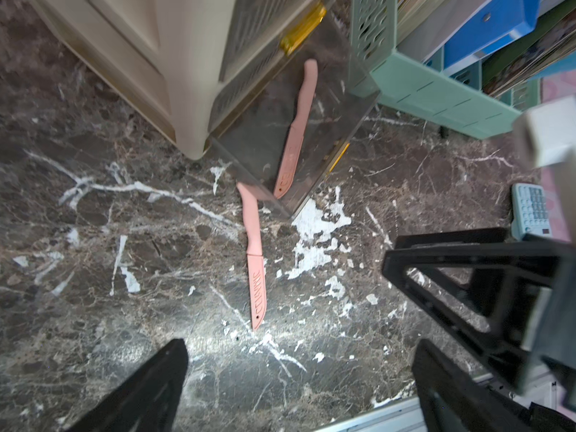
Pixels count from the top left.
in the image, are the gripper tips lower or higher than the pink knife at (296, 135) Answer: In the image, the gripper tips appear lower than the pink knife at (296, 135).
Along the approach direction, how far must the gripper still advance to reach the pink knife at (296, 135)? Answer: About 24.9 centimeters.
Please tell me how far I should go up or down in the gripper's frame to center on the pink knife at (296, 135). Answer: I'd say 3.4 centimeters up.
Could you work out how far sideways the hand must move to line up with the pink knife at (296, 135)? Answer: It comes to 0.3 centimeters left.
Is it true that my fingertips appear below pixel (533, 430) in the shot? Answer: No.
